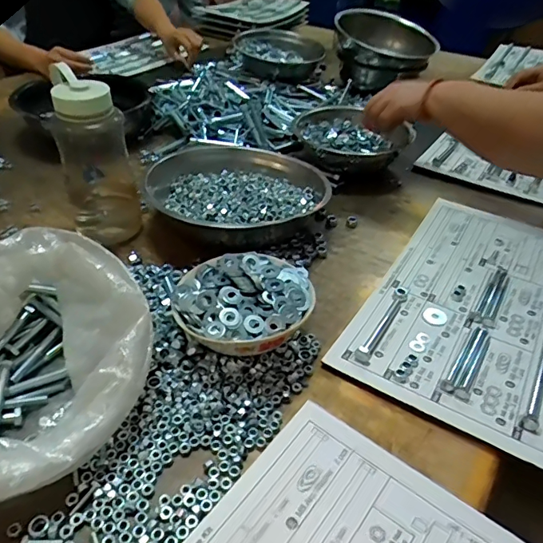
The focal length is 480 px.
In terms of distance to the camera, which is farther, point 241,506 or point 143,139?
point 143,139

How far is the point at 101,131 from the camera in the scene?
59.5cm

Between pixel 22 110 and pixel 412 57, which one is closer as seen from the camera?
pixel 22 110

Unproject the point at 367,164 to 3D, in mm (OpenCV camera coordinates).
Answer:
(162, -181, 804)

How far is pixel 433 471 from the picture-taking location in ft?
1.379

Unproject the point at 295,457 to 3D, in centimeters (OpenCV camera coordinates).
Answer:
(2.1, 16.1, 41.4)

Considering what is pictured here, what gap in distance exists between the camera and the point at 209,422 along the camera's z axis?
0.439 metres

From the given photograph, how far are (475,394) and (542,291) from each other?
0.218 m

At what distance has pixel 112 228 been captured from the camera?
0.683 meters

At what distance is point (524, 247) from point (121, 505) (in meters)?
0.604

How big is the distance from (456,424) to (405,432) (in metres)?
0.048

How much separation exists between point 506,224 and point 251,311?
1.470ft

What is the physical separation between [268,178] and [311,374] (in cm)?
35.8

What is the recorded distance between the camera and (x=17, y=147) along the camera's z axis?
884mm

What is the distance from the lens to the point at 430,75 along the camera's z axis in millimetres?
1272

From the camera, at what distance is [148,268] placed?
0.595 m

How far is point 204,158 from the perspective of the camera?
72.3 cm

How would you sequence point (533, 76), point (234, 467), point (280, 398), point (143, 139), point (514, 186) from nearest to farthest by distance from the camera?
point (234, 467), point (280, 398), point (514, 186), point (143, 139), point (533, 76)

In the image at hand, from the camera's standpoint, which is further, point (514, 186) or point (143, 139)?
point (143, 139)

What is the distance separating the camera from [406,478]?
1.300 feet

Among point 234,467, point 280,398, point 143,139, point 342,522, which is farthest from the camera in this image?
point 143,139

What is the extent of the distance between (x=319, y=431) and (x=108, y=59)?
127.1 cm

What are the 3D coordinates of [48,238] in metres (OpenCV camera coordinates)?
(-0.217, -0.032, 0.463)
